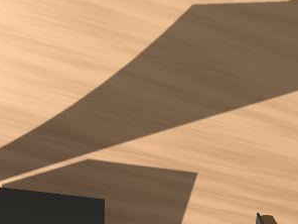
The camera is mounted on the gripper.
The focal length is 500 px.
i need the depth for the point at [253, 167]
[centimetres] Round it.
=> Approximately 16 cm
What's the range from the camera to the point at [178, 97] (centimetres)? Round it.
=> Approximately 14 cm
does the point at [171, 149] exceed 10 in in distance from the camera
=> No
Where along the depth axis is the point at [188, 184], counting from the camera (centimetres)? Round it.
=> Approximately 16 cm
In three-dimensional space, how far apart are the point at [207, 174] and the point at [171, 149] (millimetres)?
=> Approximately 15 mm
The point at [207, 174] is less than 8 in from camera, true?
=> Yes
